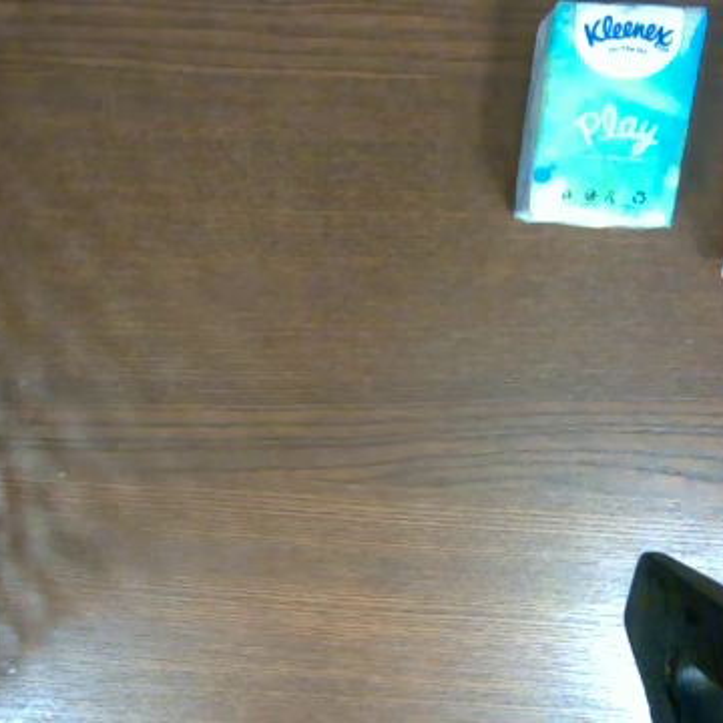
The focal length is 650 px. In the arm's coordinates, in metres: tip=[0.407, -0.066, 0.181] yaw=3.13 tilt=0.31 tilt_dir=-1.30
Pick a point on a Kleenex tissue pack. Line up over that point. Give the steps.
Kleenex tissue pack: at (617, 51)
Going straight down, the gripper lands at: (348, 371)
Offset right in the image ≈ 0.093 m
Offset up in the image ≈ 0.121 m
Image right, in the arm's axes = (cos(yaw), sin(yaw)) = (cos(3.13), sin(3.13)) = (-1.000, 0.012)
Image up, in the arm's axes = (-sin(yaw), cos(yaw)) = (-0.012, -1.000)
Move = offset right × image right + offset up × image up = 0.093 × (-1.000, 0.012) + 0.121 × (-0.012, -1.000) = (-0.094, -0.120) m
New position = tip + move = (0.407, -0.066) + (-0.094, -0.120) = (0.313, -0.186) m
Length of the move = √((-0.094)² + (-0.120)²) = 0.152 m
Already lined up (within 0.02 m)? 0.152 ≥ 0.02, so no
